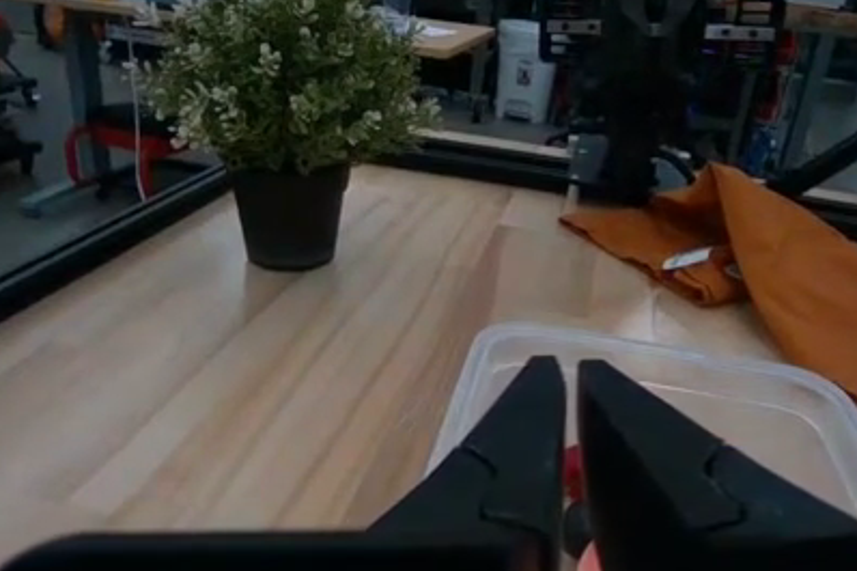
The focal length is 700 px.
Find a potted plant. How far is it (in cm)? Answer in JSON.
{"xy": [278, 85], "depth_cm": 41.2}
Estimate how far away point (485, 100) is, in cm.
517.3
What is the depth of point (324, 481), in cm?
32.6
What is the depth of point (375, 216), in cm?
63.4
